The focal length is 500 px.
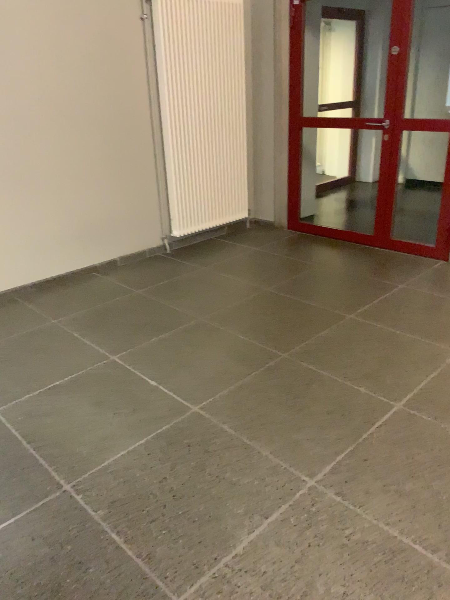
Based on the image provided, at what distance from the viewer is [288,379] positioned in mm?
2604

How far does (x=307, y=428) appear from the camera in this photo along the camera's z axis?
7.31 feet

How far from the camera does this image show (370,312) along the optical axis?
3.29 meters

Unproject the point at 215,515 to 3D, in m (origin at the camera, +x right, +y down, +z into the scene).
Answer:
(-0.03, 0.81, 1.80)

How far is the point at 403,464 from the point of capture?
1.99 m

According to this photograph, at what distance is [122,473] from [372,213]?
3.67 meters

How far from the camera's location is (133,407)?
7.96 ft

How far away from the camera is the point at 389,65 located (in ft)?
12.9

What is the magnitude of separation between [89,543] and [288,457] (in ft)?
2.73

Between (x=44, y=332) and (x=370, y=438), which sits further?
(x=44, y=332)

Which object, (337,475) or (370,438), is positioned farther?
(370,438)

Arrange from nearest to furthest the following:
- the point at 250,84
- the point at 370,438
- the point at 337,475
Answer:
the point at 337,475
the point at 370,438
the point at 250,84

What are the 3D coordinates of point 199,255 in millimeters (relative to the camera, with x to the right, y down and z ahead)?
(-224, -344, 4508)

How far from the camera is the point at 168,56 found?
13.5ft

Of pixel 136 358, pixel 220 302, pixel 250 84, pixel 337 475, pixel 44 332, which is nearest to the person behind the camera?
pixel 337 475

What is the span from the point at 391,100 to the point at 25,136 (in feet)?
9.28

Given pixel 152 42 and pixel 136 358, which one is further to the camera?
pixel 152 42

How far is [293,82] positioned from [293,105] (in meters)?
0.21

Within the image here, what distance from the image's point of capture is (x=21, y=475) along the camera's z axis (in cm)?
203

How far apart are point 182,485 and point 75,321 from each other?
172cm

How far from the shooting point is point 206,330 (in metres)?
3.15

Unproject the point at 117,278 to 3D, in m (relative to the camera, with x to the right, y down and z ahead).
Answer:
(-0.87, -0.12, 4.04)

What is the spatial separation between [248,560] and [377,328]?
1.81 m
